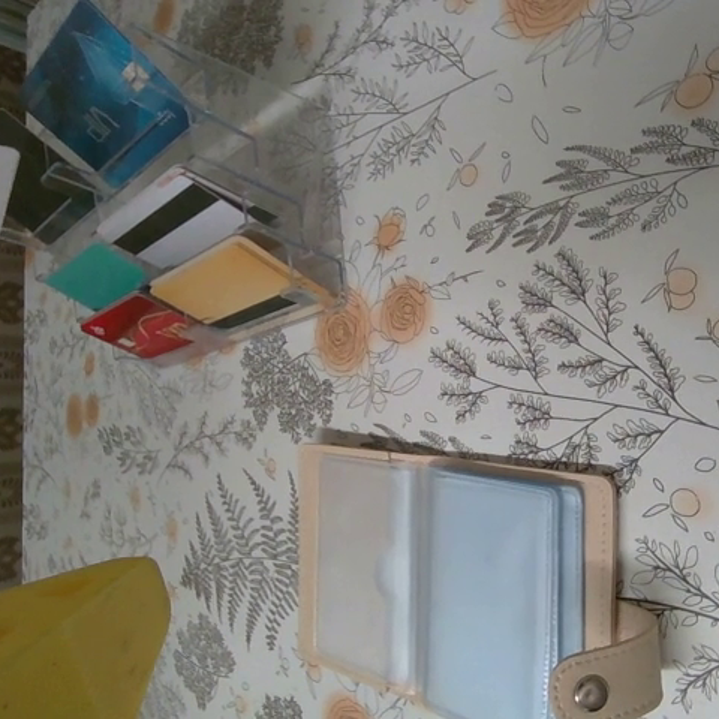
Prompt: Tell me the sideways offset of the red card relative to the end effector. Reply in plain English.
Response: From here, 7.0 in left.

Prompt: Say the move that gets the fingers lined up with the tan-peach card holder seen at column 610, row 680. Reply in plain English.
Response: I'd say 1.8 in right and 3.2 in down.

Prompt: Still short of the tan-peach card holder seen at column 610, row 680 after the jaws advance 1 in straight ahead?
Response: yes

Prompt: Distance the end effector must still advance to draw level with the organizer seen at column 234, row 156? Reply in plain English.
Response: 7.7 in along the approach axis.

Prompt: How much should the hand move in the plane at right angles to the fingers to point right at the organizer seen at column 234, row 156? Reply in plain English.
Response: About 3.6 in left and 1.8 in up.

